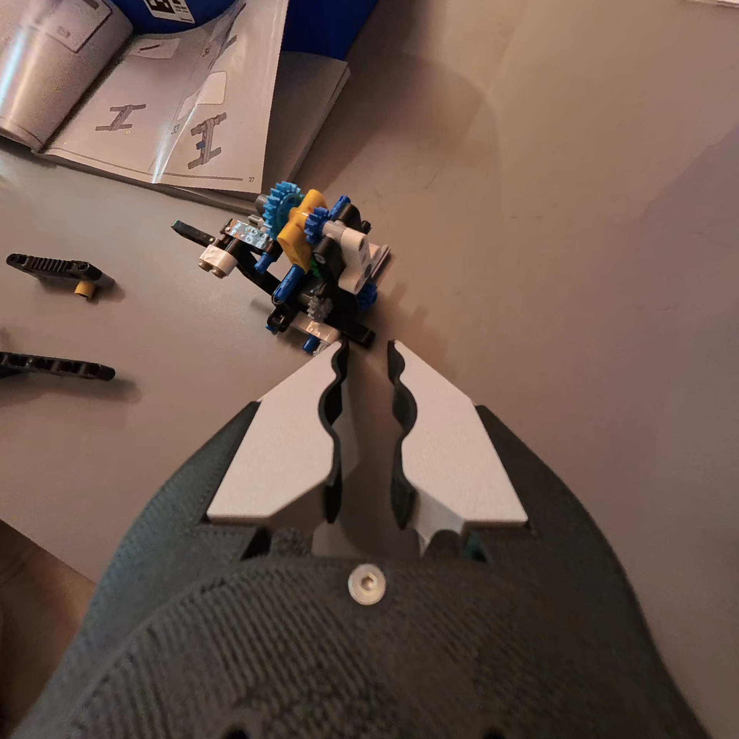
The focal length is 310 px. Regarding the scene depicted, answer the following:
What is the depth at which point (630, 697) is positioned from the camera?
3.9 cm

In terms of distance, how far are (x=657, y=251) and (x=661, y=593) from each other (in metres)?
0.153

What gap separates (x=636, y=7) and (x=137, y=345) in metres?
0.378

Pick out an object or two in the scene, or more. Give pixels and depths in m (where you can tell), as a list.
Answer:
- open instruction booklet [160,120]: 0.215 m
- grey table [560,200]: 0.170 m
- half-built lego model [308,256]

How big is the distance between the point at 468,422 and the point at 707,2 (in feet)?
1.078

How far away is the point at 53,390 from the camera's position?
172 millimetres

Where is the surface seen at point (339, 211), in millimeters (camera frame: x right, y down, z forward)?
(-12, -60, 119)

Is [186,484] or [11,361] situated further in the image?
[11,361]

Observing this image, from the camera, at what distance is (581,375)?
5.66 inches

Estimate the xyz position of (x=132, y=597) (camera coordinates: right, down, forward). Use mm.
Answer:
(-39, 38, 51)

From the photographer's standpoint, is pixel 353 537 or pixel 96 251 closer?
pixel 353 537

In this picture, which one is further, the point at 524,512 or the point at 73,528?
the point at 73,528

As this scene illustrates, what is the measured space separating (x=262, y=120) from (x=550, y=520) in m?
0.213

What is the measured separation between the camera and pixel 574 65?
0.639ft

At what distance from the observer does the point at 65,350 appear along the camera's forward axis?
17.8cm

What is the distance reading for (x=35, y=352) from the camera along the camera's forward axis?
0.179 meters

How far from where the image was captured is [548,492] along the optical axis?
2.69 inches

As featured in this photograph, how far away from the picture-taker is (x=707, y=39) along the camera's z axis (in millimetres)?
188
